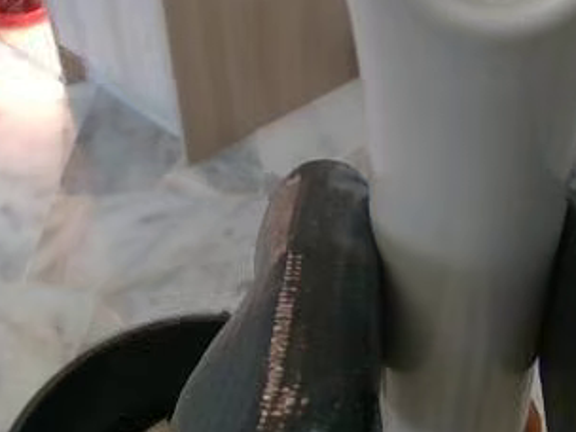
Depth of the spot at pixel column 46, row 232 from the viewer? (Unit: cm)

121.5 centimeters.

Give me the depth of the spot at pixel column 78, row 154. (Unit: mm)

1360 millimeters.

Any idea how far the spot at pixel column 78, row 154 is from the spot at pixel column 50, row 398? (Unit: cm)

75.2 centimeters.

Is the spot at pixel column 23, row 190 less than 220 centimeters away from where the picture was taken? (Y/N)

Y.

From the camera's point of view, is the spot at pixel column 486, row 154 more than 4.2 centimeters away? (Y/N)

Y.

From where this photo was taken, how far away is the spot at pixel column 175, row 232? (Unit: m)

1.200 meters.

